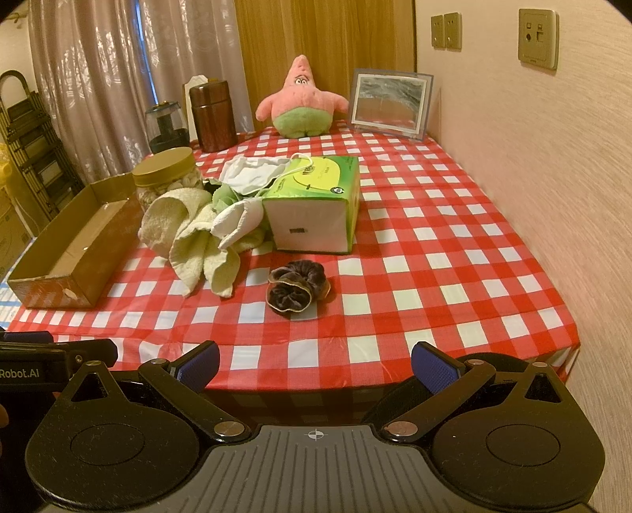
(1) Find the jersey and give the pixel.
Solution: I don't see the jersey anywhere in the frame.
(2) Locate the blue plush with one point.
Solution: I don't see the blue plush anywhere in the frame.
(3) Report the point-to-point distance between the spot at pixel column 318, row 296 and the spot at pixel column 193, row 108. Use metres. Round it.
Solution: 0.67m
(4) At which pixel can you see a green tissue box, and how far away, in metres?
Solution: column 316, row 205, 0.31m
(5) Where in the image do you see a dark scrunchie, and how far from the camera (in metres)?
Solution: column 296, row 290, 0.29m
